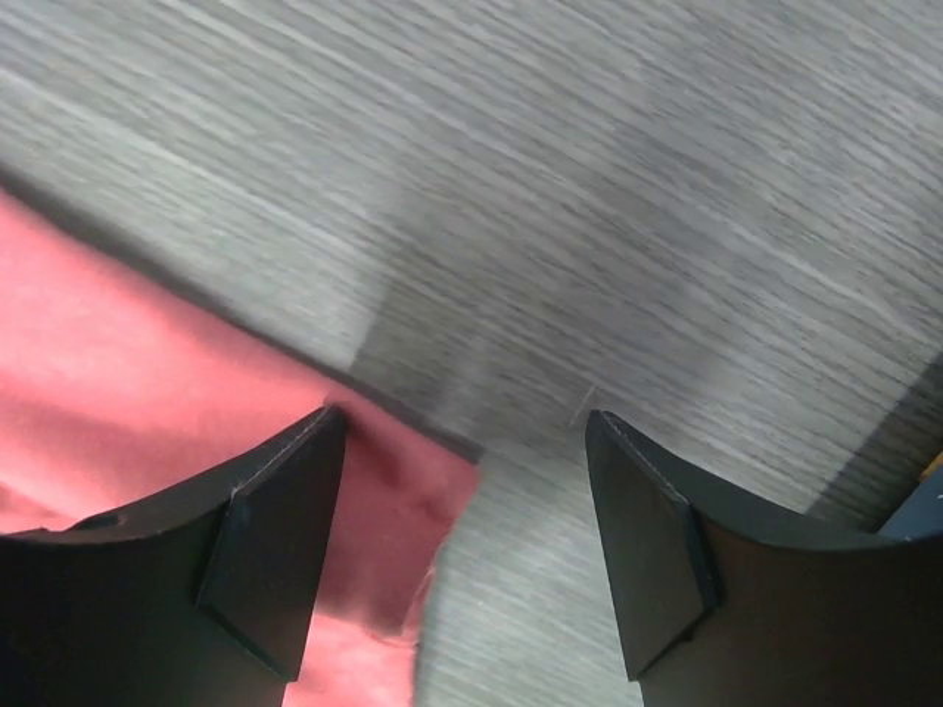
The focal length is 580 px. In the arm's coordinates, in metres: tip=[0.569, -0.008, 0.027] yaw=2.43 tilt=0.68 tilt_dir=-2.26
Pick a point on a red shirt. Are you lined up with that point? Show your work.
Red shirt: pixel (391, 508)
Spot straight below the gripper: (463, 418)
Error right in the image ≈ -0.019 m
Error up in the image ≈ -0.024 m
Image right, in the arm's axes = (cos(yaw), sin(yaw)) = (cos(2.43), sin(2.43)) = (-0.757, 0.653)
Image up, in the arm's axes = (-sin(yaw), cos(yaw)) = (-0.653, -0.757)
Move = error right × image right + error up × image up = -0.019 × (-0.757, 0.653) + (-0.024) × (-0.653, -0.757) = (0.030, 0.006) m
Goal = tip + move = (0.569, -0.008) + (0.030, 0.006) = (0.599, -0.002) m
Distance to move = √(0.030² + 0.006²) = 0.031 m
Lined up (within 0.02 m)? 0.031 ≥ 0.02, so no
